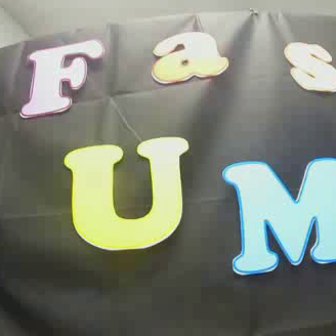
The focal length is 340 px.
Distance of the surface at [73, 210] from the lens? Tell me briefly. The surface at [73, 210] sits about 0.744 metres away.
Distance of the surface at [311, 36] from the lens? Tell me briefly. The surface at [311, 36] sits about 0.953 metres away.
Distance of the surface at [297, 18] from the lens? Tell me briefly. The surface at [297, 18] sits about 0.995 metres away.
